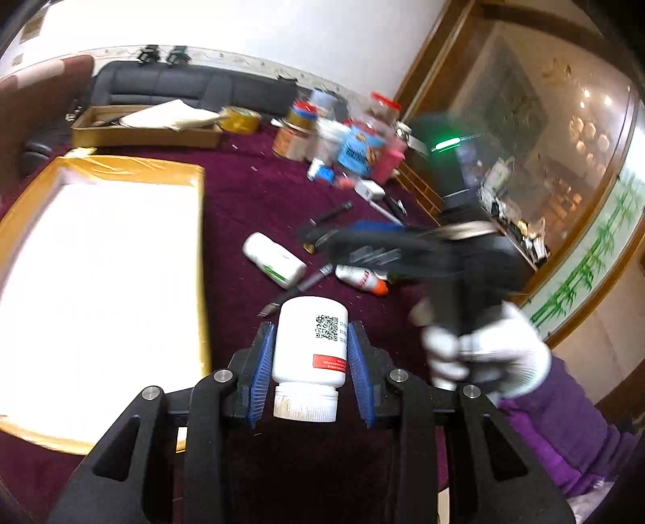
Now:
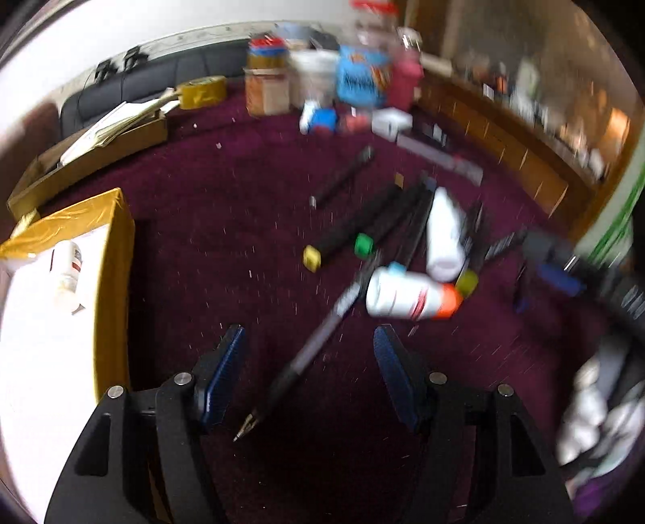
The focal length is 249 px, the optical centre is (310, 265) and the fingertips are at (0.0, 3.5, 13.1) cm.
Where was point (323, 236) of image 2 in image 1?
[316, 238]
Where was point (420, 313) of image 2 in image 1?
[364, 285]
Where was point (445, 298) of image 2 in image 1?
[378, 282]
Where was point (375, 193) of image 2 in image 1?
[350, 226]
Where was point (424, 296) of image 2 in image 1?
[367, 276]
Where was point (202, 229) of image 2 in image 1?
[244, 215]
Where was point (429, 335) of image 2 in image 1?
[368, 306]
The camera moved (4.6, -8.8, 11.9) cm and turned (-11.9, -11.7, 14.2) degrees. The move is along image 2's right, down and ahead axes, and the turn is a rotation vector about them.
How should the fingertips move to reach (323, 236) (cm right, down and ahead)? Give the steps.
Match in image 1: (316, 238)
Lens distortion: small
Corrected for the turn = (316, 238) rotated by (11.9, 11.7, -14.2) degrees = (355, 175)
Parallax in y = 175 − 236 = -61 px
Pixels from centre = 175 − 265 = -90 px
Depth = (focal length × move down − pixels from centre × move ahead) ÷ parallax = (249 × (-8.8) − (-90) × 11.9) ÷ (-61) = (-2191.2 − (-1071)) ÷ (-61) = -1120.2 ÷ (-61) = 18.4 cm
Right of the camera = (x − centre x) × depth ÷ focal length = (323 − 310) × 18.4 ÷ 249 = 1.0 cm
Down from the camera = (y − centre y) × depth ÷ focal length = (236 − 265) × 18.4 ÷ 249 = -2.1 cm
From the fingertips = (right, down, depth) − fingertips = (1.0, -2.1, 18.4) − (0.0, 3.5, 13.1) = (1.0, -5.6, 5.3) cm
Would closing now pinch that exact spot? no
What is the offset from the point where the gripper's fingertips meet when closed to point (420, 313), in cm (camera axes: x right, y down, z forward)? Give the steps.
Match in image 1: (364, 285)
Lens distortion: small
Corrected for the turn = (364, 285) rotated by (11.9, 11.7, -14.2) degrees = (418, 211)
Parallax in y = 211 − 313 = -102 px
Pixels from centre = 211 − 265 = -54 px
Depth = (focal length × move down − pixels from centre × move ahead) ÷ parallax = (249 × (-8.8) − (-54) × 11.9) ÷ (-102) = (-2191.2 − (-642.6)) ÷ (-102) = -1548.6 ÷ (-102) = 15.2 cm
Right of the camera ≈ 7.4 cm
Down from the camera ≈ 3.2 cm
From the fingertips = (right, down, depth) − fingertips = (7.4, 3.2, 15.2) − (0.0, 3.5, 13.1) = (7.4, -0.3, 2.1) cm
Would closing now pinch that exact spot? no
